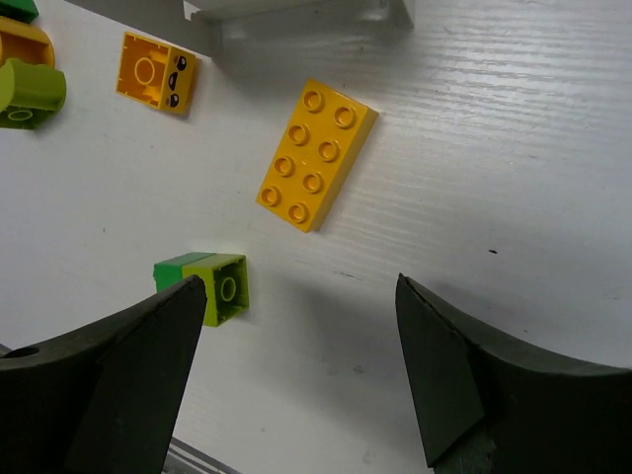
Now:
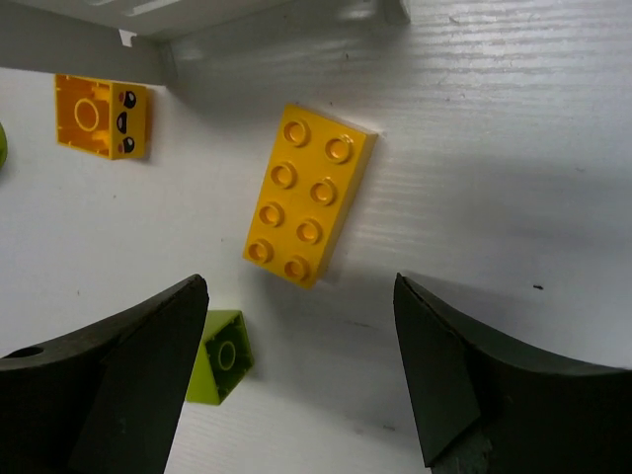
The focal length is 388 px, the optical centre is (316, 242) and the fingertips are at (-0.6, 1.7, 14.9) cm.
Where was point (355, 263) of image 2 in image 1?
[347, 220]
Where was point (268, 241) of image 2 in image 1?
[278, 188]
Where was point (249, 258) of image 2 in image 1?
[260, 201]
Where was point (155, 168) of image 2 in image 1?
[191, 125]
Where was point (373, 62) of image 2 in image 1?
[382, 56]
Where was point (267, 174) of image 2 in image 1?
[286, 132]
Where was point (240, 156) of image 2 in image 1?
[264, 121]
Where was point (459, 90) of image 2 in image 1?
[446, 84]
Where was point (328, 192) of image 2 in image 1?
[332, 150]
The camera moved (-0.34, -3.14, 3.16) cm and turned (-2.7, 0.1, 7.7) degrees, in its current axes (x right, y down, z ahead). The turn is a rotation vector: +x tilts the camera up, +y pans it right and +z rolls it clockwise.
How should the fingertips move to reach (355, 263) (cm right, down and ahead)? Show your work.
Match in image 1: (347, 220)
Lens distortion: small
Without the rotation = (347, 220) rotated by (2.7, -0.1, -7.7) degrees = (342, 198)
Disparity in y = 198 - 263 = -65 px
Pixels from centre = 198 - 242 = -44 px
Depth = (focal length * move down - pixels from centre * move ahead) / disparity = (388 * (-3.14) - (-44) * 3.16) / (-65) = (-1218.32 - (-139.04)) / (-65) = -1079.28 / (-65) = 16.6 cm
Right of the camera = (x - centre x) * depth / focal length = (355 - 316) * 16.6 / 388 = 1.7 cm
Down from the camera = (y - centre y) * depth / focal length = (263 - 242) * 16.6 / 388 = 0.9 cm
From the fingertips = (right, down, depth) - fingertips = (1.7, 0.9, 16.6) - (-0.6, 1.7, 14.9) = (2.3, -0.8, 1.7) cm
Is that point where the fingertips would close? no
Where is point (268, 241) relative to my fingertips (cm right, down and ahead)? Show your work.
Match in image 1: (278, 188)
Lens distortion: small
Without the rotation = (278, 188) rotated by (2.7, -0.1, -7.7) degrees = (269, 175)
Disparity in y = 175 - 241 = -66 px
Pixels from centre = 175 - 242 = -67 px
Depth = (focal length * move down - pixels from centre * move ahead) / disparity = (388 * (-3.14) - (-67) * 3.16) / (-66) = (-1218.32 - (-211.72)) / (-66) = -1006.6 / (-66) = 15.3 cm
Right of the camera = (x - centre x) * depth / focal length = (268 - 316) * 15.3 / 388 = -1.9 cm
Down from the camera = (y - centre y) * depth / focal length = (241 - 242) * 15.3 / 388 = 0.0 cm
From the fingertips = (right, down, depth) - fingertips = (-1.9, 0.0, 15.3) - (-0.6, 1.7, 14.9) = (-1.3, -1.7, 0.4) cm
Is that point where the fingertips would close? no
